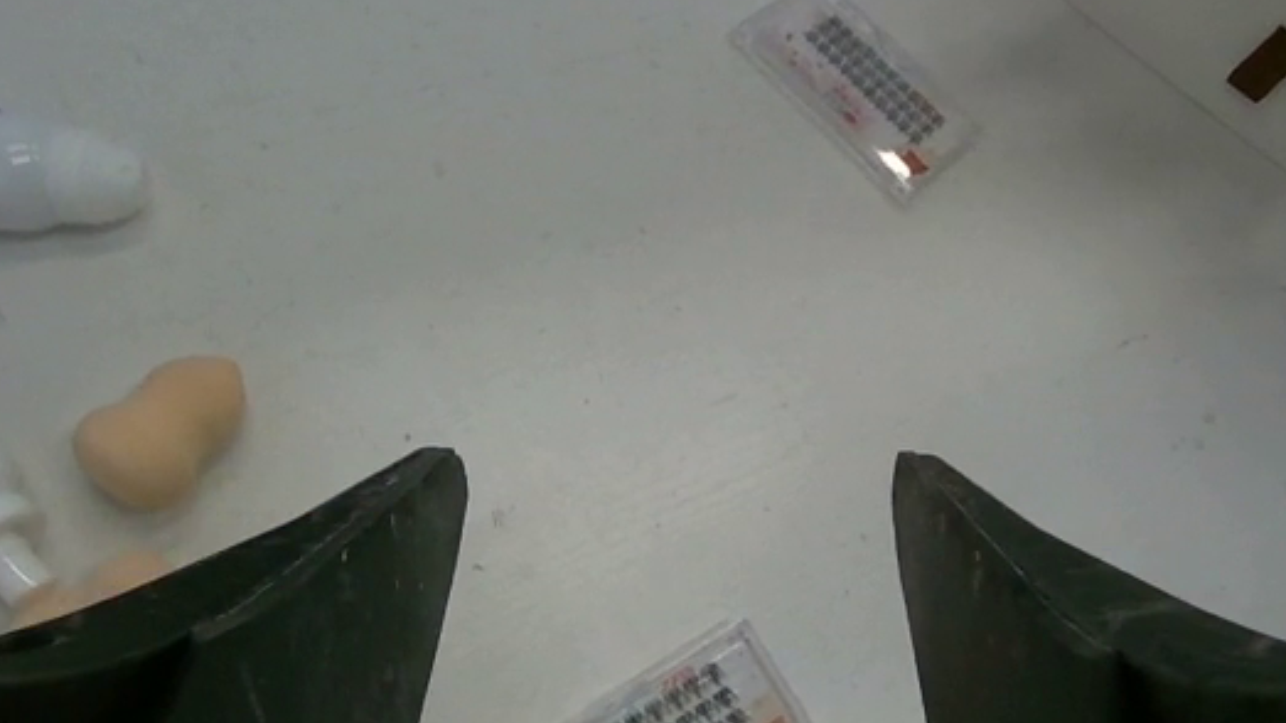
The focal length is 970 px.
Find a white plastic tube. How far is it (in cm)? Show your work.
Location: (15, 175)
Edges: (44, 124), (44, 229)
Apparent size = 229 - 124 = 105 px
Actual size ≈ 3.7 cm
Distance from the camera = focal length · actual size / apparent size = 970 · 3.7 / 105 = 34.2 cm
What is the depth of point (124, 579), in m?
0.293
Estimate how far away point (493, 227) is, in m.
0.402
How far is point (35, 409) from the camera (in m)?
0.332
